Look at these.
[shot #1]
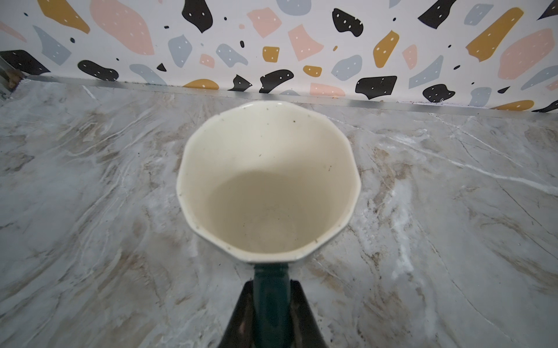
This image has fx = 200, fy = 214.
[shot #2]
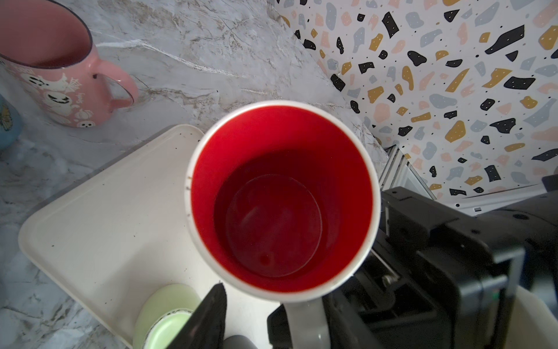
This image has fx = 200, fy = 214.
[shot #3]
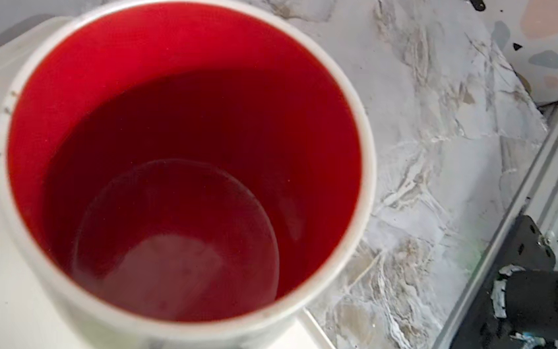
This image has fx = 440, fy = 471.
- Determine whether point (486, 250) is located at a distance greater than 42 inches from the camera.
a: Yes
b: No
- b: No
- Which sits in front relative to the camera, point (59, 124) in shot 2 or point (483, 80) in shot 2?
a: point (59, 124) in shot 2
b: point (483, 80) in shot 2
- a: point (59, 124) in shot 2
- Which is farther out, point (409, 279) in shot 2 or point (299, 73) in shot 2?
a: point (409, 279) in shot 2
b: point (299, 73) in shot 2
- b: point (299, 73) in shot 2
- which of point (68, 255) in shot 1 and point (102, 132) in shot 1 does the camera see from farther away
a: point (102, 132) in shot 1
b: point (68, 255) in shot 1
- a: point (102, 132) in shot 1
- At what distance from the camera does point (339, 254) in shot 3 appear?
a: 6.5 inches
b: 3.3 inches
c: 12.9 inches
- b: 3.3 inches
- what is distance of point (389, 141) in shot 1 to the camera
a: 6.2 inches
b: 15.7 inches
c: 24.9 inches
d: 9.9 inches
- d: 9.9 inches
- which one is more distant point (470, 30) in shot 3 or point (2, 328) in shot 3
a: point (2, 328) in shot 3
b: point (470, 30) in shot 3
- b: point (470, 30) in shot 3
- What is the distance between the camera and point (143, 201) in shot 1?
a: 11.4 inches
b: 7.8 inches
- b: 7.8 inches
